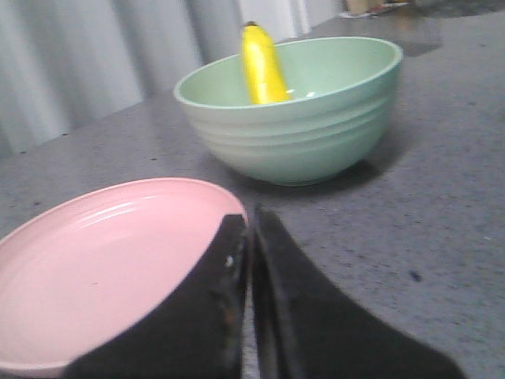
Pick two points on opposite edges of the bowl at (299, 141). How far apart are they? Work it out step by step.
True size ≈ 15.5 cm
Edge pixels: (199, 136), (395, 90)
Size in the image = √((395 − 199)² + (136 − 90)²) = 201 px
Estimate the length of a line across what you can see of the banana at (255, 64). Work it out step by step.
True size ≈ 3.6 cm
Edge pixels: (243, 68), (277, 58)
Size in the image = √((277 − 243)² + (68 − 58)²) = 35 px
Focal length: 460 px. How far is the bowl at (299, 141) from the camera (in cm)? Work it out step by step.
Depth = focal length × true size / size in the image = 460 × 15.5 / 201 = 35.5 cm
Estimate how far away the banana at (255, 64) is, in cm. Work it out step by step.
Depth = focal length × true size / size in the image = 460 × 3.6 / 35 = 47.3 cm
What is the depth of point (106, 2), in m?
0.716
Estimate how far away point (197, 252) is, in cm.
32.6
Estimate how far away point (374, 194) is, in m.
0.362
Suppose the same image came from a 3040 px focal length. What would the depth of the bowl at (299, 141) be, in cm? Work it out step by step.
Depth = focal length × true size / size in the image = 3040 × 15.5 / 201 = 234.4 cm
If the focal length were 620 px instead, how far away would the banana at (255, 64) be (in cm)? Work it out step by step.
Depth = focal length × true size / size in the image = 620 × 3.6 / 35 = 63.8 cm
